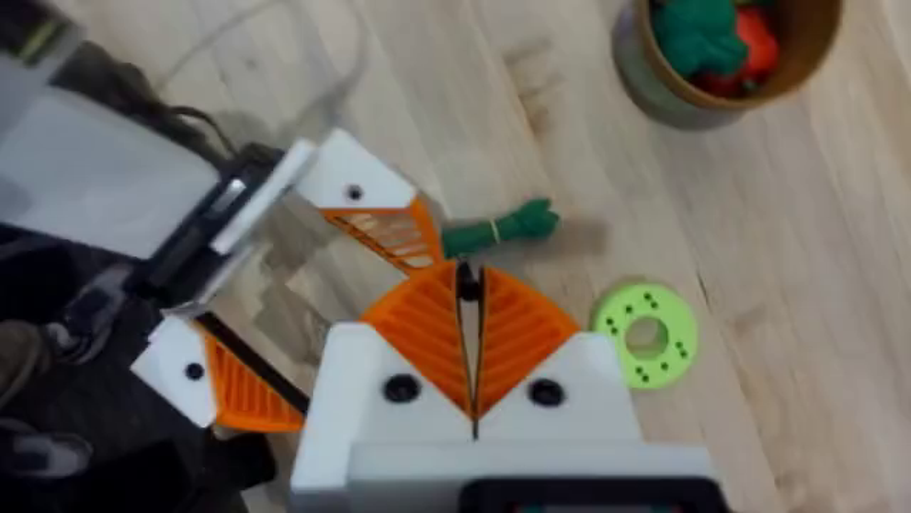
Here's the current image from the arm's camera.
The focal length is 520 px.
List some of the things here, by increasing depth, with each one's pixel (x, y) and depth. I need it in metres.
1. dark green toy: [693, 36], 0.345 m
2. brown bowl: [806, 32], 0.372 m
3. red toy vegetable: [752, 26], 0.383 m
4. dark green toy: [534, 220], 0.428 m
5. lime green ring: [617, 311], 0.437 m

